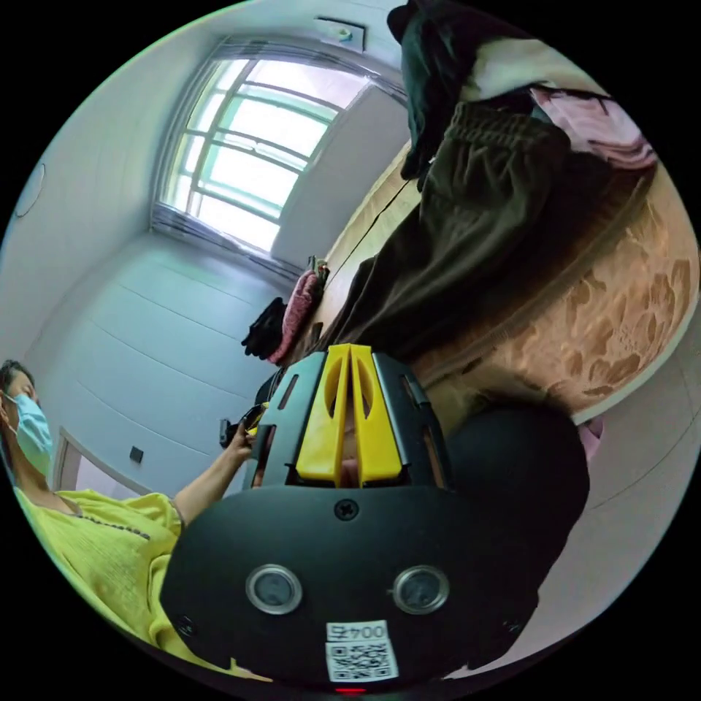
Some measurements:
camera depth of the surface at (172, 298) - 2.12m.
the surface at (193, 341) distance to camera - 2.05m.
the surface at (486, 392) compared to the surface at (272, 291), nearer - The surface at (486, 392).
